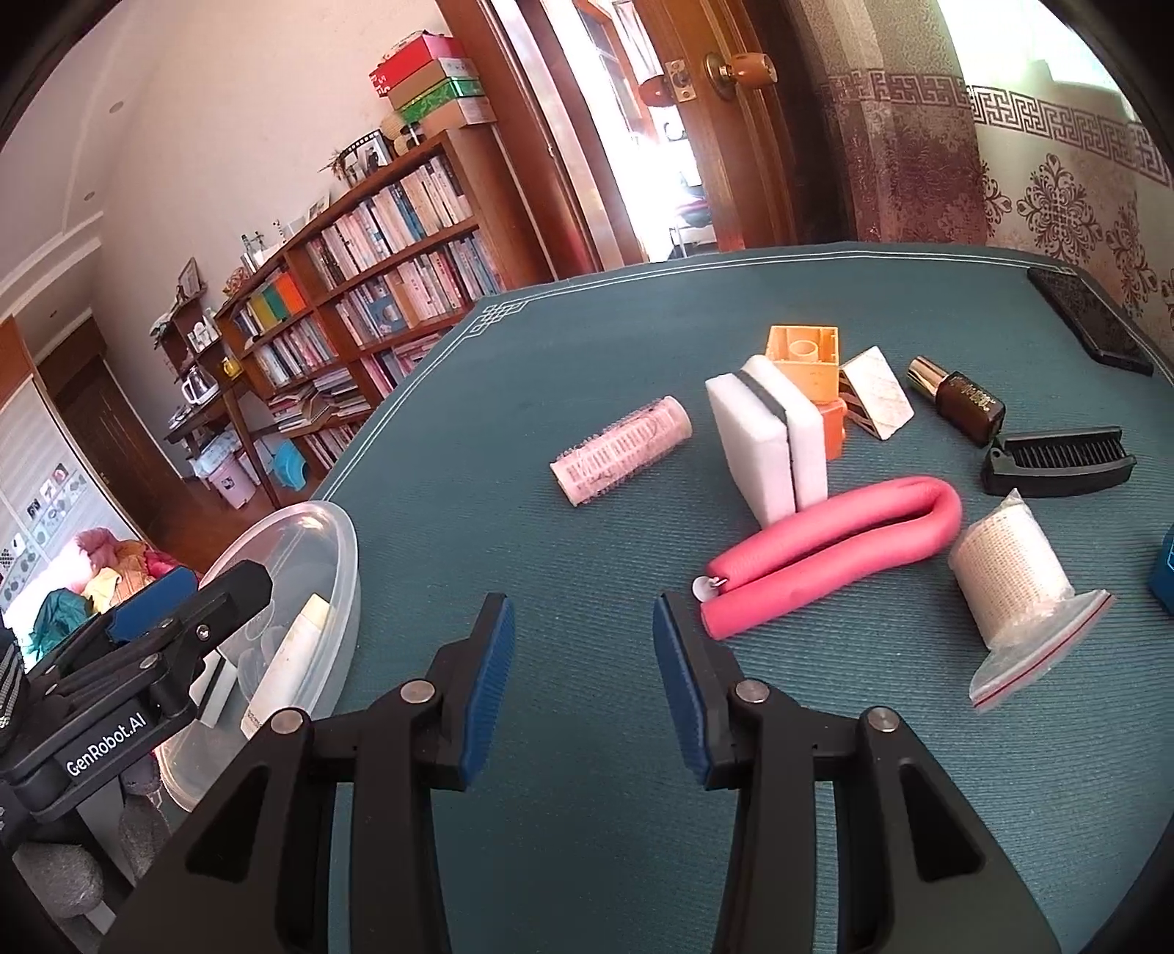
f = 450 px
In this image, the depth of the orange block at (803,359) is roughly 14.9 centimetres.
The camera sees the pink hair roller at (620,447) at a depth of 20.1 centimetres.
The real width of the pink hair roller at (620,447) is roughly 2.4 centimetres.
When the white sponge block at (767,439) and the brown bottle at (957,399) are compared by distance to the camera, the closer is the white sponge block.
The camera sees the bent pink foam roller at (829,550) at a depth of 12.9 centimetres.
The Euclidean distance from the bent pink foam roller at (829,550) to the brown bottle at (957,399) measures 10.9 centimetres.
